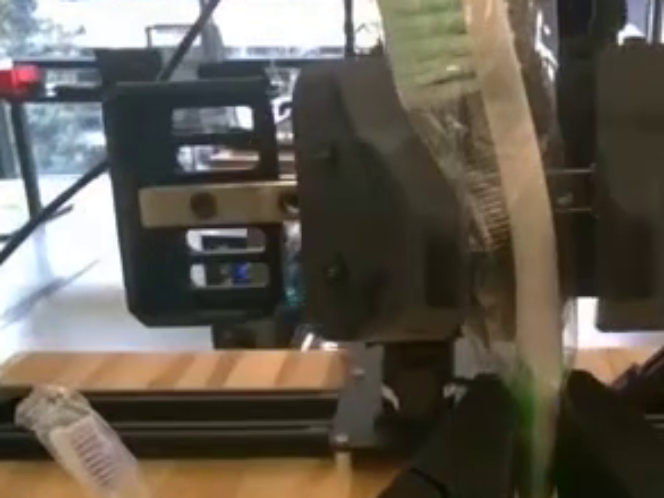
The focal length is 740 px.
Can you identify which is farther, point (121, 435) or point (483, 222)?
point (121, 435)

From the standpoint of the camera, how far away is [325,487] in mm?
511

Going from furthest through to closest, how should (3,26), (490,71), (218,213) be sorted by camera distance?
(3,26) → (218,213) → (490,71)

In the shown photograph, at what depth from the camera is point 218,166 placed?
7.32 inches

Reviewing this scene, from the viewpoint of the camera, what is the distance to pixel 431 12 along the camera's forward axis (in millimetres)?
101

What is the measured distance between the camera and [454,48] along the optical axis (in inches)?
3.94

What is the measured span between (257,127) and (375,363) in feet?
1.515

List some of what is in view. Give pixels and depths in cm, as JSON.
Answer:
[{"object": "green toothbrush", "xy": [463, 102], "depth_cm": 10.1}]

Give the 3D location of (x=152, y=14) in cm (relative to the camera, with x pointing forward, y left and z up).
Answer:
(420.3, 93.3, 125.8)

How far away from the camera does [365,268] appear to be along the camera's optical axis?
0.504ft

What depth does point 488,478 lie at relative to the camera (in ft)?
0.228

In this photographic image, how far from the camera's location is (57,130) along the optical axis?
14.325 ft

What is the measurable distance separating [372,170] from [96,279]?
366.3 centimetres

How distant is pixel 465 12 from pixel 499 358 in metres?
0.048

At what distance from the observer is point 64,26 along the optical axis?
14.279 ft

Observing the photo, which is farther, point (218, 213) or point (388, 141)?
point (218, 213)

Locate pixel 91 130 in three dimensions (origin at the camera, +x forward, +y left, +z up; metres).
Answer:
(4.315, 1.276, 0.646)
